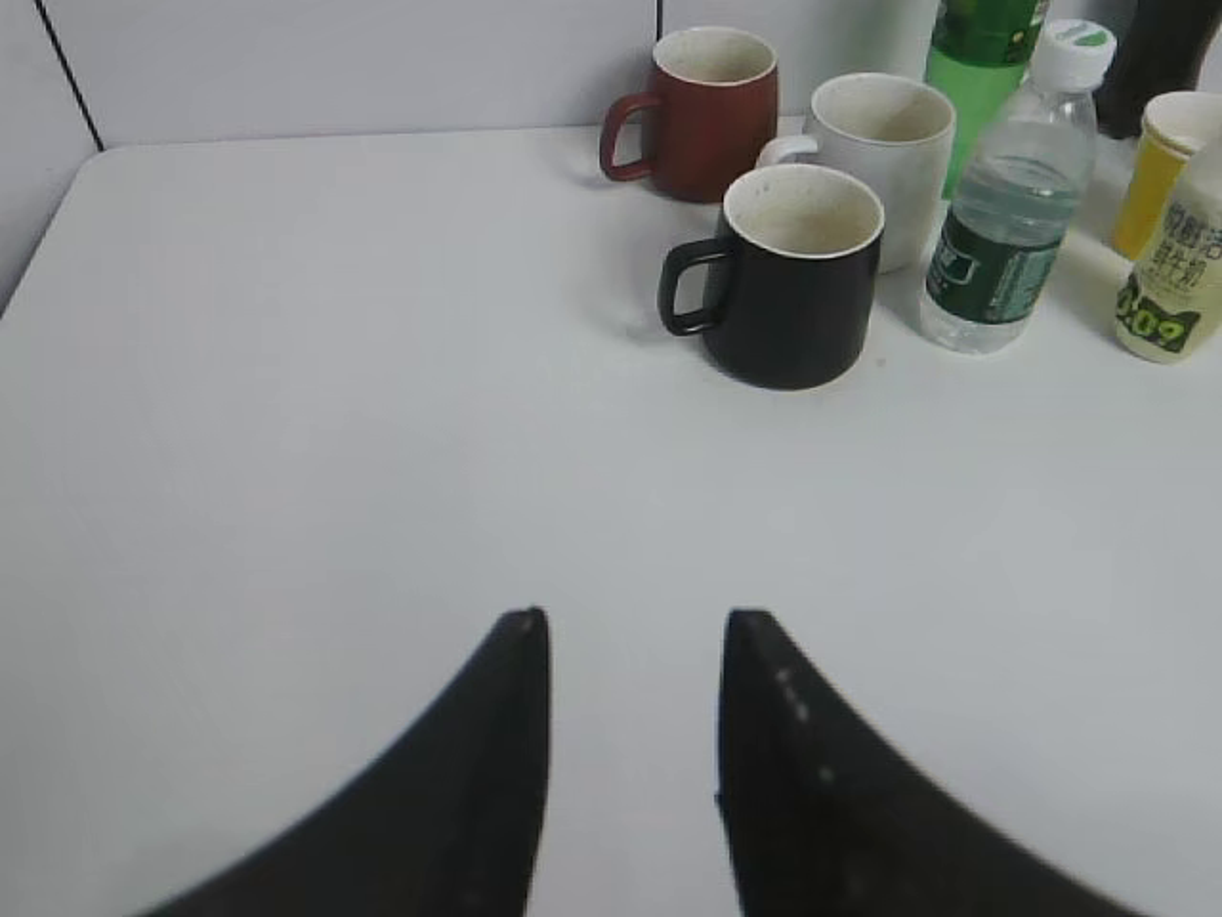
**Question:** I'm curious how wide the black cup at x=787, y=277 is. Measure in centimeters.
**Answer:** Approx. 10.3 centimeters

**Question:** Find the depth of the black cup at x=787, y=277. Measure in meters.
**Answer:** Approx. 0.451 meters

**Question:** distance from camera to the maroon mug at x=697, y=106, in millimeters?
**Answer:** Approx. 573 millimeters

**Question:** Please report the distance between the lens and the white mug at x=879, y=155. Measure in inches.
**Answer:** Approx. 20.4 inches

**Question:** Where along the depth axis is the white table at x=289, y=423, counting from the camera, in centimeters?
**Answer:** Approx. 48.1 centimeters

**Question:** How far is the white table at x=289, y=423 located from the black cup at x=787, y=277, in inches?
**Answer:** Approx. 10.3 inches

